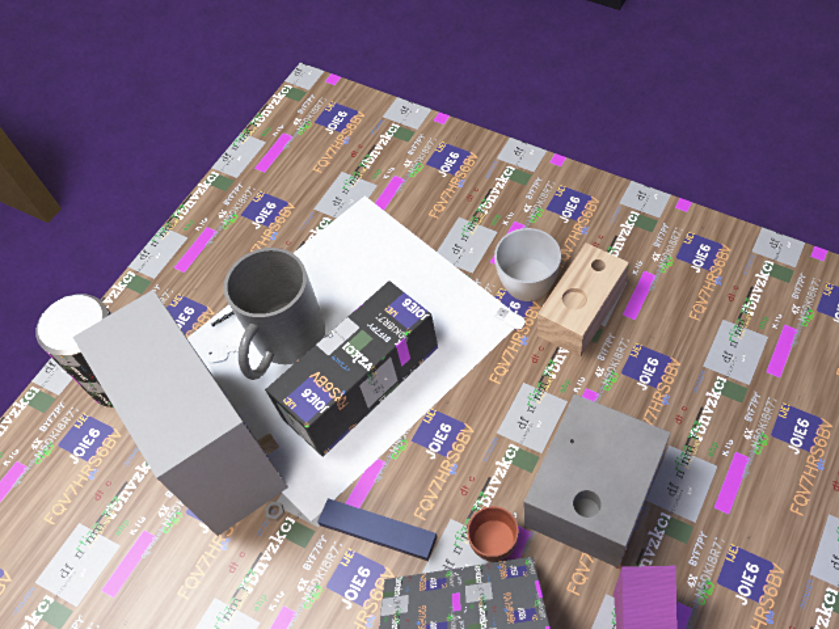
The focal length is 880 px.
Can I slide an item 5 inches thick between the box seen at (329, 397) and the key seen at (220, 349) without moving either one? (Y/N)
N.
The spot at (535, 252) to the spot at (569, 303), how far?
3 inches.
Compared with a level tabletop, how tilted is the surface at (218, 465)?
90 deg.
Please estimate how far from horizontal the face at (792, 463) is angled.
0 deg.
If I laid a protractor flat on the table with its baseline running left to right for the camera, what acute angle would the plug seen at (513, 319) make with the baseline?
35 deg.
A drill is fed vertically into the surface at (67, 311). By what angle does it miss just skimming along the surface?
90 deg.
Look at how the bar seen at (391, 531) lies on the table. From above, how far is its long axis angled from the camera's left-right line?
21 deg.
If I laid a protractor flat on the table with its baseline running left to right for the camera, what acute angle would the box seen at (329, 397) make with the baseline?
45 deg.
